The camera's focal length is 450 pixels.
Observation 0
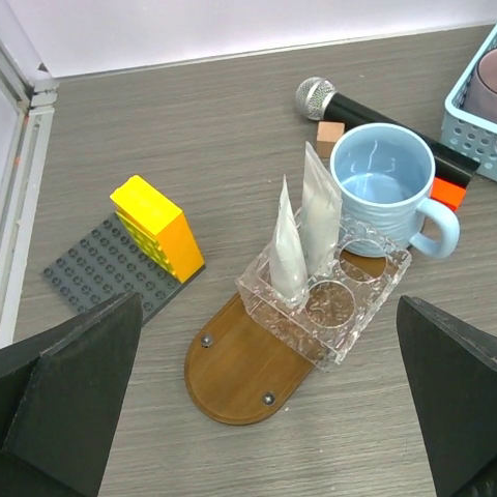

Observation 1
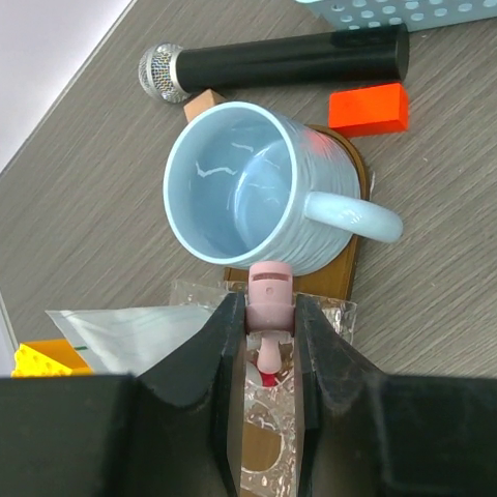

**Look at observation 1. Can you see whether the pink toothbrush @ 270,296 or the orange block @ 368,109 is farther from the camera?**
The orange block.

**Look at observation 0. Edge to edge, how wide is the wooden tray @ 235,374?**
10cm.

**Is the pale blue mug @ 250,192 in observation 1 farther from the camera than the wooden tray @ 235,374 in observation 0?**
No.

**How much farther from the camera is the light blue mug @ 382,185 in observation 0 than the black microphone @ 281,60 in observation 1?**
14cm.

